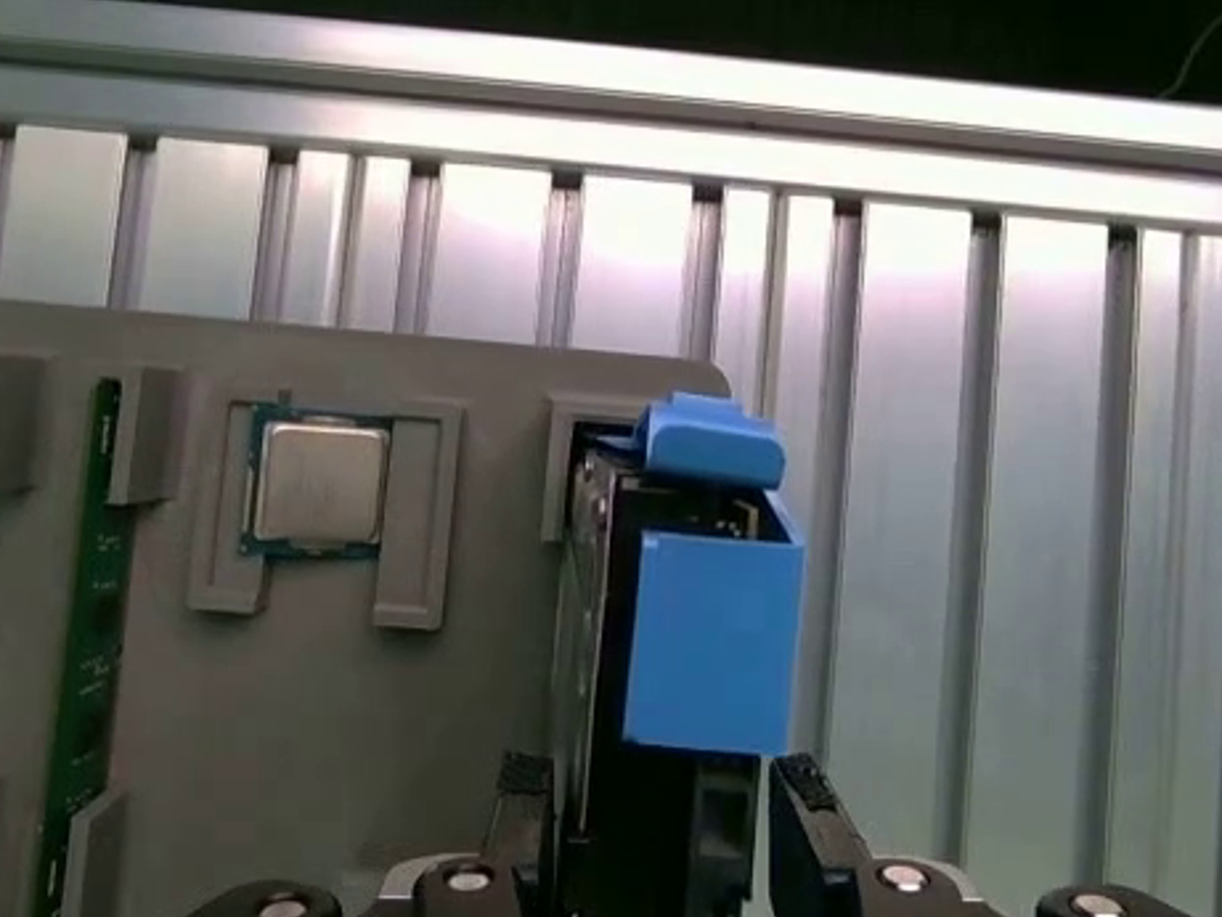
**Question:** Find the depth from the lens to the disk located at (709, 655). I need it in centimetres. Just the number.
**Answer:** 13

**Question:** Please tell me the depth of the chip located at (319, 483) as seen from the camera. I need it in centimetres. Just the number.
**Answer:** 27

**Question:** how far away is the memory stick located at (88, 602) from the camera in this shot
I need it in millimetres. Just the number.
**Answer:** 252

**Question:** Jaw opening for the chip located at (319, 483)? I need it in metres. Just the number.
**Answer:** 0.03

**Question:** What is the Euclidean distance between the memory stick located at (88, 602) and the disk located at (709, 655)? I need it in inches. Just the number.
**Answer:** 7

